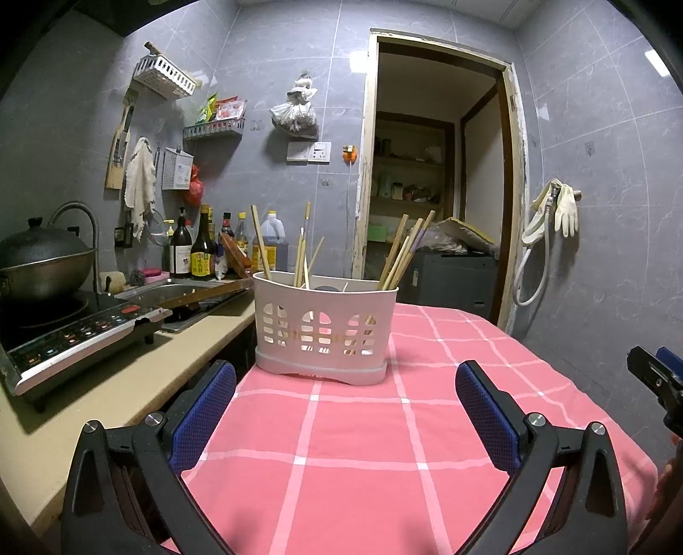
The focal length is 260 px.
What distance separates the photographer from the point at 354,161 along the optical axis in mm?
932

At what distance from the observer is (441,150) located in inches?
80.16

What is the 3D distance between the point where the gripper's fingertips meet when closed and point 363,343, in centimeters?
19.2

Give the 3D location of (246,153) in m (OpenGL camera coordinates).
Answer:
(-0.401, 0.555, -0.930)

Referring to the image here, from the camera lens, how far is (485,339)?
1.576 ft

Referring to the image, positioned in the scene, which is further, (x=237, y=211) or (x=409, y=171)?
(x=409, y=171)

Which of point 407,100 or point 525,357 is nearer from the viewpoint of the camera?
point 525,357

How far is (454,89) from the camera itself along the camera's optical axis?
1516mm

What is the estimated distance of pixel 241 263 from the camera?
849 millimetres

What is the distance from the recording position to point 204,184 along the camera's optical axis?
0.958 metres

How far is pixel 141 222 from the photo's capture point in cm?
65.2

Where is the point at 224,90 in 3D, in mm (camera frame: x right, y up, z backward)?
(-550, 915, -864)

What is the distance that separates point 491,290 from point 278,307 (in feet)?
4.785

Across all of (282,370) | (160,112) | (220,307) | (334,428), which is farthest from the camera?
(160,112)

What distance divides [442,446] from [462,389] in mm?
159

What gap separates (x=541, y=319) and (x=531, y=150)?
0.776m

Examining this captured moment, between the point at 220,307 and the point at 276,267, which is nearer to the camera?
the point at 220,307

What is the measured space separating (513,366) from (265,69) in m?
1.385

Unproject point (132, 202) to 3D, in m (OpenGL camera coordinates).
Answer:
(-0.656, 0.269, -0.590)

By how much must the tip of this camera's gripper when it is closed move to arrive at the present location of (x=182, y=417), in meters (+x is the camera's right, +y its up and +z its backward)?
(-0.052, -0.007, 0.065)

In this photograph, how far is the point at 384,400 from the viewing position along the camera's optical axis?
0.951ft

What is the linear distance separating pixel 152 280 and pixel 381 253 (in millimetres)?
1813

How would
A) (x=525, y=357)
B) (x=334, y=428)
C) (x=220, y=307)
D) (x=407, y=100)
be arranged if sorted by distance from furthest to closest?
(x=407, y=100) > (x=220, y=307) > (x=525, y=357) > (x=334, y=428)

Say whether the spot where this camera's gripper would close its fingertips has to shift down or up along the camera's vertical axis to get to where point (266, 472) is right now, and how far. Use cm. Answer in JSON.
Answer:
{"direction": "down", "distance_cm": 11.4}

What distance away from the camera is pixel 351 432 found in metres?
0.230

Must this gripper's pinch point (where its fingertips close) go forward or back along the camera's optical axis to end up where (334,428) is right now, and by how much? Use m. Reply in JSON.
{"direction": "forward", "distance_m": 0.103}

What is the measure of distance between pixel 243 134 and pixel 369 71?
606mm
